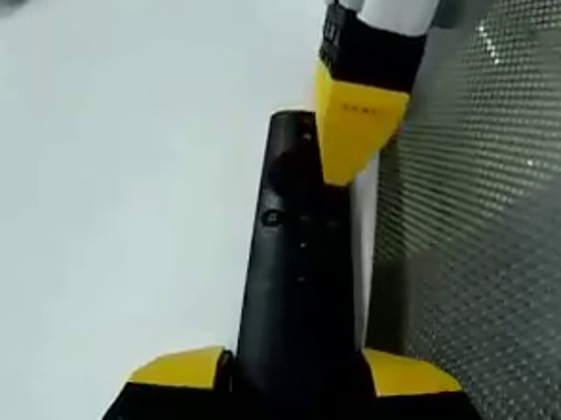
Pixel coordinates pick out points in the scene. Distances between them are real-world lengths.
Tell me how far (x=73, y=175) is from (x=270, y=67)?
13.6 centimetres

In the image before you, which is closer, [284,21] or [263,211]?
[263,211]

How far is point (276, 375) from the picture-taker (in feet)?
0.341

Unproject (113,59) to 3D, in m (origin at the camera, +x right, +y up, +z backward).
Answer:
(-0.124, 0.106, -0.261)

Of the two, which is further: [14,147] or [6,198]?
[14,147]

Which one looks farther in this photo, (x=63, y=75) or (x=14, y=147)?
(x=63, y=75)

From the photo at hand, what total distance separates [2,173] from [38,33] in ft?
0.661

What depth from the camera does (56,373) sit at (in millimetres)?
126

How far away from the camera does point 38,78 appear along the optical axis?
0.253 m

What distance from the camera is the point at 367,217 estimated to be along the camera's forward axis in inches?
6.48

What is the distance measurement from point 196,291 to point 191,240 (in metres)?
0.024

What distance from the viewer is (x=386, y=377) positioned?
9.3 centimetres

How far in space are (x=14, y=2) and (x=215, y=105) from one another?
0.406 meters

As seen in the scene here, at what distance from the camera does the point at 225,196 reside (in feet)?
0.581

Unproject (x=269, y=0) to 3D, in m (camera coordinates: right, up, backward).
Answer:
(-0.011, 0.177, -0.310)

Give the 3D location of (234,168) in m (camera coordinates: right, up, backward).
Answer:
(-0.021, 0.019, -0.188)

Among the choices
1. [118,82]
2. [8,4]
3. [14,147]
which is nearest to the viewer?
[14,147]

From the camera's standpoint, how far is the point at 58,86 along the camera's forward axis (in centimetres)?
24.4

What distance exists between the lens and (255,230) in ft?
0.475

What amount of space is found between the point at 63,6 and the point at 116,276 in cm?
35.0

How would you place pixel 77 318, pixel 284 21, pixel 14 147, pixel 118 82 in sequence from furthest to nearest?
1. pixel 284 21
2. pixel 118 82
3. pixel 14 147
4. pixel 77 318

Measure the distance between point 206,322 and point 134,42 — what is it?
23.1 cm

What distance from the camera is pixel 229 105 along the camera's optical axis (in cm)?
21.8
